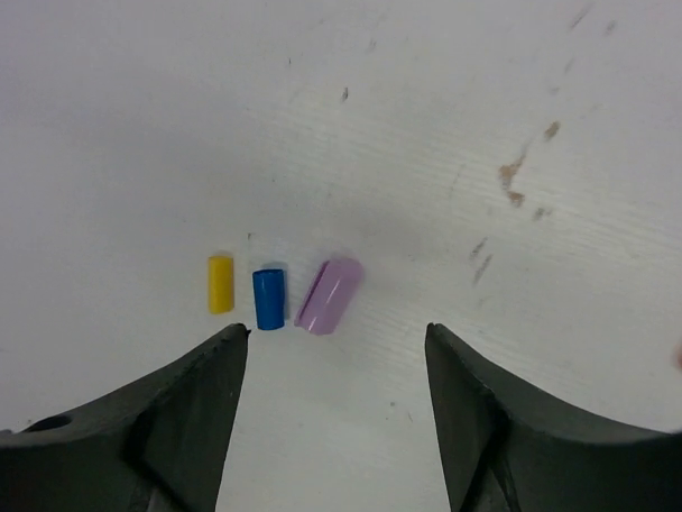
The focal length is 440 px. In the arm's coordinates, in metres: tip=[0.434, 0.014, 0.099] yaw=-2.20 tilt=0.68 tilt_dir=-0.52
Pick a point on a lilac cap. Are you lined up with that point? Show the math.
Lilac cap: at (329, 295)
Going straight down, the gripper lands at: (363, 276)
Gap right in the image ≈ -0.016 m
Gap up in the image ≈ -0.008 m
Image right, in the arm's axes = (cos(yaw), sin(yaw)) = (cos(-2.20), sin(-2.20)) = (-0.589, -0.808)
Image up, in the arm's axes = (-sin(yaw), cos(yaw)) = (0.808, -0.589)
Move = gap right × image right + gap up × image up = -0.016 × (-0.589, -0.808) + (-0.008) × (0.808, -0.589) = (0.003, 0.018) m
New position = tip + move = (0.434, 0.014) + (0.003, 0.018) = (0.437, 0.032) m
Distance to move = √(0.003² + 0.018²) = 0.018 m
Lined up (within 0.02 m)? 0.018 < 0.02, so yes
